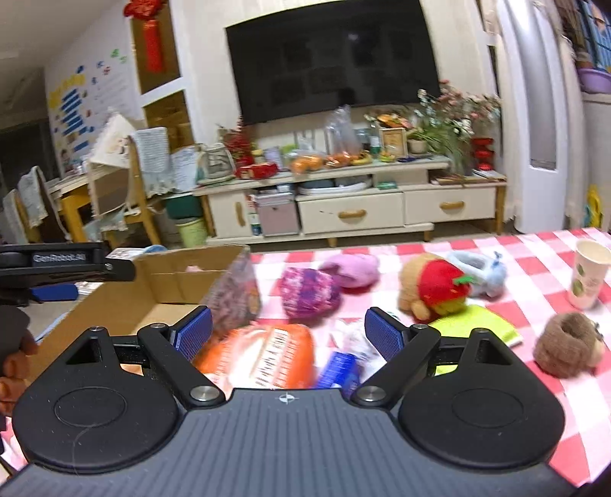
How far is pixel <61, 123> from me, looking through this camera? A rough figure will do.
Around 2.1 m

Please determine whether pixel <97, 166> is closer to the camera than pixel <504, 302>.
Nope

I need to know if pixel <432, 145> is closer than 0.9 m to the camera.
Nope

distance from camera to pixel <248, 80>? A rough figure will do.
Around 1.5 m

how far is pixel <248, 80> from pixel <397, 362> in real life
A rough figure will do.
Around 1.7 m

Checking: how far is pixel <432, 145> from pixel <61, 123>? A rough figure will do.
Around 3.3 m

